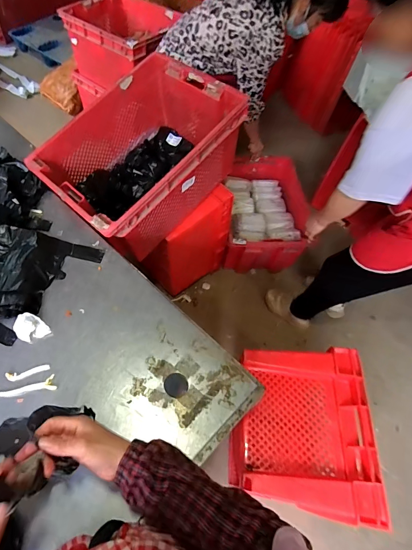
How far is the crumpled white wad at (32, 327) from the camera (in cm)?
73.7
